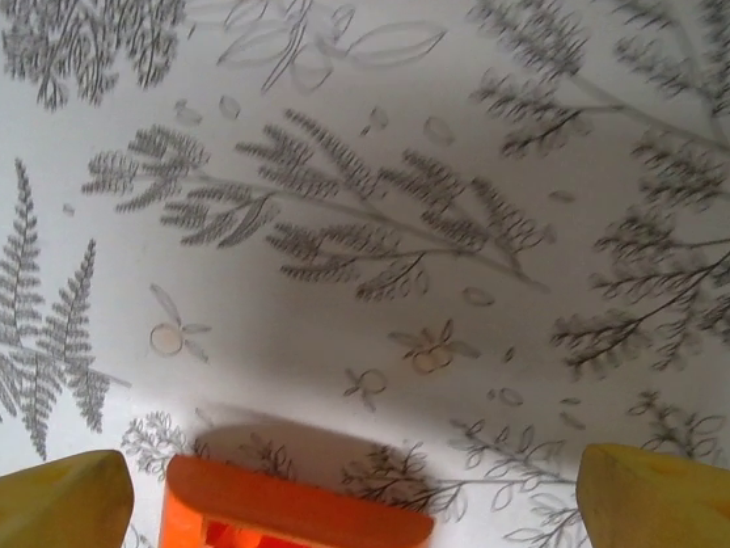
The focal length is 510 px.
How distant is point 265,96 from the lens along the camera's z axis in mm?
115

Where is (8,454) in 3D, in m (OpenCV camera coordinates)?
(-0.098, 0.050, 0.136)

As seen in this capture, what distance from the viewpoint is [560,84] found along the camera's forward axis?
0.106 m

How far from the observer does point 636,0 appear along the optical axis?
102mm

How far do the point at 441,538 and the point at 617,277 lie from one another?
72mm

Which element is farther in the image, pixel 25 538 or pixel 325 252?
pixel 325 252

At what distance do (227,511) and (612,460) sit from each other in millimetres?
74

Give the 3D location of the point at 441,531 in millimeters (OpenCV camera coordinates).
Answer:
(18, 61, 121)

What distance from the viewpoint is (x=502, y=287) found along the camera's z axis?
0.112 m

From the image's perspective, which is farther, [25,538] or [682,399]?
[682,399]

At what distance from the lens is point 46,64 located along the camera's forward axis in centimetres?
12.2

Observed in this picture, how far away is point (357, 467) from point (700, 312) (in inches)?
3.24

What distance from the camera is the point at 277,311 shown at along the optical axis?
12.0 cm

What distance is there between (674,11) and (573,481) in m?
0.100

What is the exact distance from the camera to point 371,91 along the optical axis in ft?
0.366

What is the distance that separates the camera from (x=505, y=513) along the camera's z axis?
0.118m

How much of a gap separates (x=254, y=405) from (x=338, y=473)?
0.085 feet

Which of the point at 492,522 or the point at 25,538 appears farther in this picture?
the point at 492,522

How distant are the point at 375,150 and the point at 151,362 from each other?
0.249ft

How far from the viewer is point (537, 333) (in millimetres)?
112

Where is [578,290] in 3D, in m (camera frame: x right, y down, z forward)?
(0.045, 0.004, 0.110)
